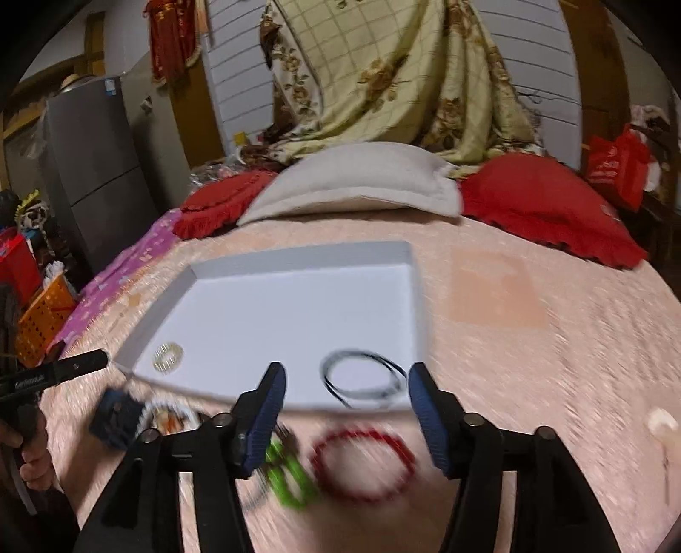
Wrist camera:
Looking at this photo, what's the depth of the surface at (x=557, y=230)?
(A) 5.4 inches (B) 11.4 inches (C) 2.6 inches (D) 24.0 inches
B
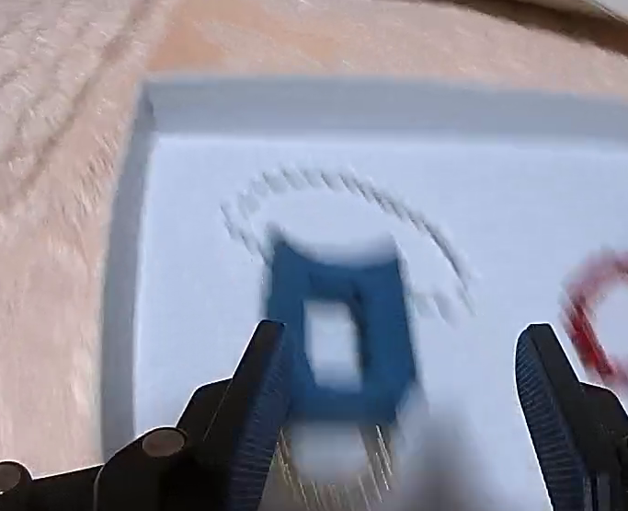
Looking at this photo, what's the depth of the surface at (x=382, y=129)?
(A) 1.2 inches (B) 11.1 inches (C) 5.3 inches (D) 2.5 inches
B
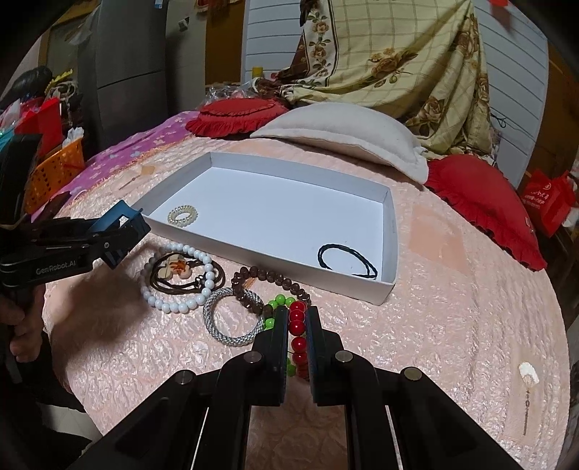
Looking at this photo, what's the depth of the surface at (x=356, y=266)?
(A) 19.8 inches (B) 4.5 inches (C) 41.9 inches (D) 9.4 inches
D
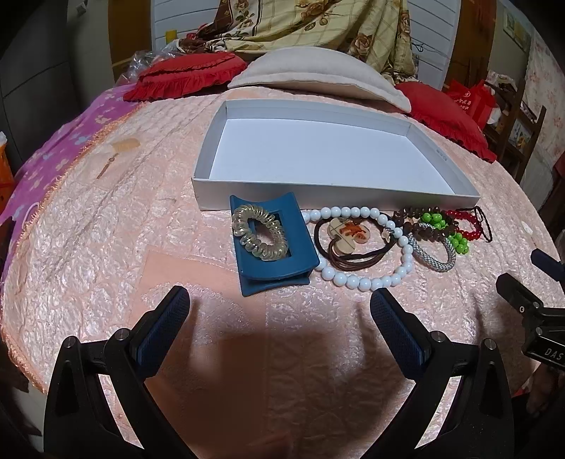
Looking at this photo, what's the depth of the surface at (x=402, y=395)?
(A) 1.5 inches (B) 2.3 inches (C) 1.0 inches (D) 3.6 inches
D
